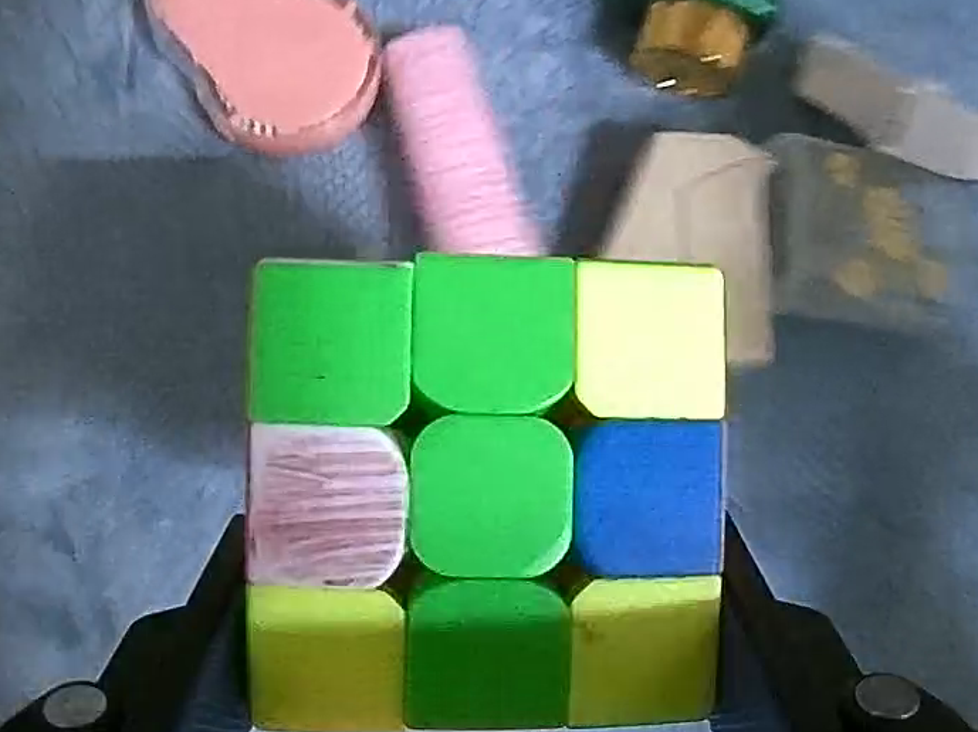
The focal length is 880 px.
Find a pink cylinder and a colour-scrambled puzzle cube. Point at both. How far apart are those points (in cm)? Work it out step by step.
Pink cylinder: pixel (457, 142), depth ≈ 20.4 cm
Colour-scrambled puzzle cube: pixel (489, 497), depth ≈ 8.8 cm
Gap in the image plane ≈ 5.9 cm
Depth gap = 20.4 - 8.8 = 11.6 cm
Straight-line distance = √(gap in the image plane² + depth gap²) = √(5.9² + 11.6²) = 13.0 cm
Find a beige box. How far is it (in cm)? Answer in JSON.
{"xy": [684, 213], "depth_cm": 20.7}
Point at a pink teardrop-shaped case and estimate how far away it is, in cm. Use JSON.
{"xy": [266, 50], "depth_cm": 20.8}
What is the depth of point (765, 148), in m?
0.221
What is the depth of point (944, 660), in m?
0.217
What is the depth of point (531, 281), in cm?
9.2
